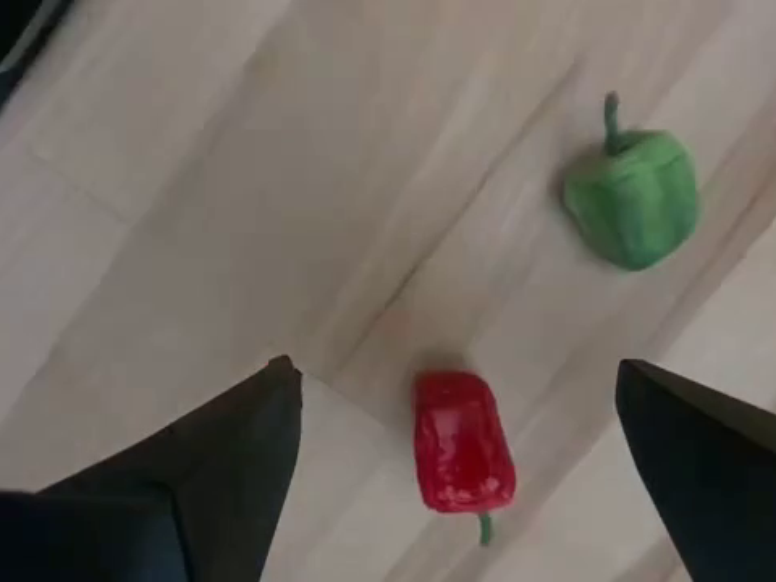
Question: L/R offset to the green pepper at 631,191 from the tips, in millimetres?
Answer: right 40 mm

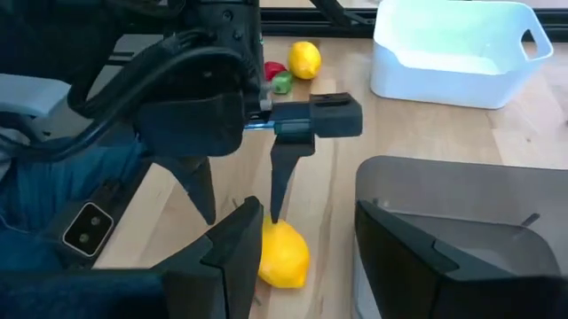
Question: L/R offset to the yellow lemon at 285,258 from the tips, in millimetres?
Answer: left 11 mm

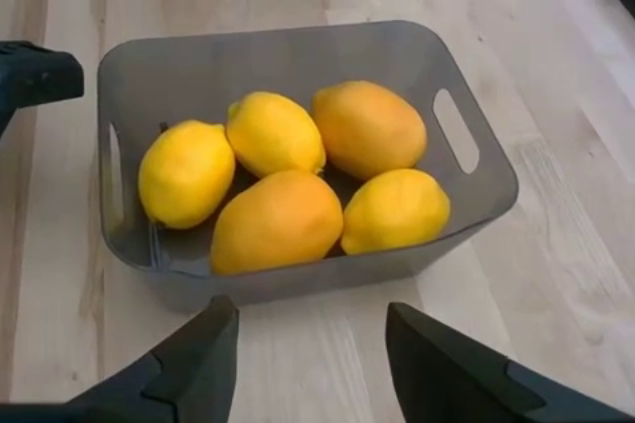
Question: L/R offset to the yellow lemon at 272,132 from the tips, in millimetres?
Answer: left 14 mm

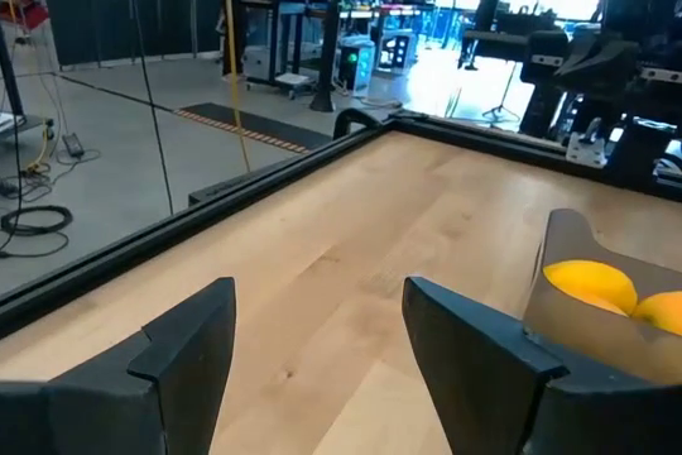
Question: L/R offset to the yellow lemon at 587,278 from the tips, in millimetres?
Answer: right 200 mm

